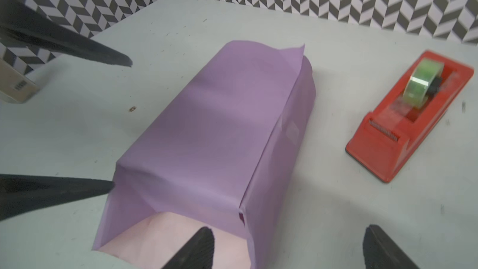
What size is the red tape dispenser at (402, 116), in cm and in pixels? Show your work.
Real size: about 16.9 cm
Opposite edges: (364, 166), (448, 58)
Size in pixels = sqrt((448 - 364)^2 + (166 - 58)^2) = 137 px
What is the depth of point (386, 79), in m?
0.321
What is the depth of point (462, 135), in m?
0.243
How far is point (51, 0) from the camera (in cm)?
49.5
